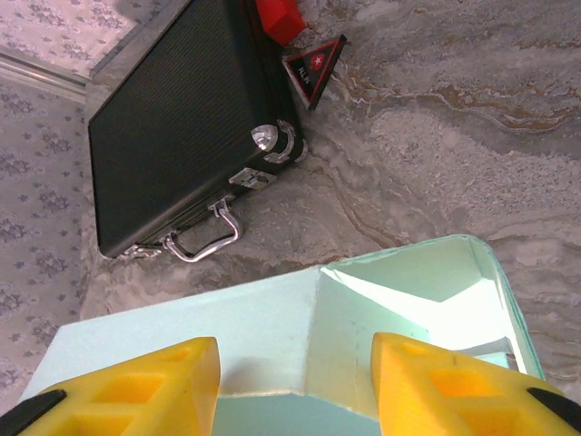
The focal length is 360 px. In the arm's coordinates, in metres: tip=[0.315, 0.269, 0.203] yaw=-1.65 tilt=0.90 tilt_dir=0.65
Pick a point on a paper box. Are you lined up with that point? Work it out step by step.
Paper box: at (263, 318)
Going straight down, the gripper lands at: (295, 352)
Error right in the picture ~ -0.013 m
Error up in the picture ~ 0.009 m
Picture right, in the arm's axes = (cos(yaw), sin(yaw)) = (cos(-1.65), sin(-1.65)) = (-0.079, -0.997)
Picture up, in the arm's axes = (-sin(yaw), cos(yaw)) = (0.997, -0.079)
Move = error right * picture right + error up * picture up = -0.013 * (-0.079, -0.997) + 0.009 * (0.997, -0.079) = (0.010, 0.012) m
Goal = tip + move = (0.315, 0.269) + (0.010, 0.012) = (0.325, 0.281) m
Distance to move = sqrt(0.010**2 + 0.012**2) = 0.016 m
Lined up (within 0.02 m)? 0.016 < 0.02, so yes
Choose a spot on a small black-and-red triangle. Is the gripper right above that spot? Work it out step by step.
Small black-and-red triangle: at (316, 68)
Going straight down, the gripper lands at: (295, 352)
Error right in the picture ~ -0.108 m (measured in the arm's xy plane; from this camera angle, the point appears right of the landing spot)
Error up in the picture ~ 0.211 m
Picture right, in the arm's axes = (cos(yaw), sin(yaw)) = (cos(-1.65), sin(-1.65)) = (-0.079, -0.997)
Picture up, in the arm's axes = (-sin(yaw), cos(yaw)) = (0.997, -0.079)
Move = error right * picture right + error up * picture up = -0.108 * (-0.079, -0.997) + 0.211 * (0.997, -0.079) = (0.219, 0.091) m
Goal = tip + move = (0.315, 0.269) + (0.219, 0.091) = (0.534, 0.360) m
Distance to move = sqrt(0.219**2 + 0.091**2) = 0.237 m
Lined up (within 0.02 m)? 0.237 >= 0.02, so no
